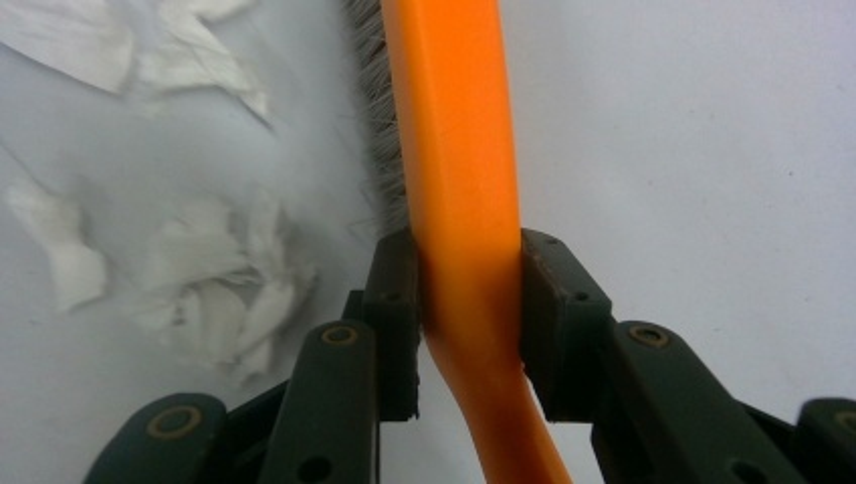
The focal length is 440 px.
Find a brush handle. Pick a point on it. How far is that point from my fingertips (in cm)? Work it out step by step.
Where the fingertips would meet: pixel (462, 267), depth ≈ 11.2 cm
Brush handle: pixel (461, 172), depth ≈ 8.9 cm
Forward = object depth - fingertip depth = 8.9 - 11.2 = -2.3 cm
Right of the fingertips ≈ -0.2 cm
Down from the fingertips ≈ -2.0 cm
Distance = sqrt(forward^2 + right^2 + down^2) = sqrt((-2.3)^2 + (-0.2)^2 + (-2.0)^2) = 3.1 cm
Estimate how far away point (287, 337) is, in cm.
15.7
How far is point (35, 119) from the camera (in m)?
0.140
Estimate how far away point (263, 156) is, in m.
0.152
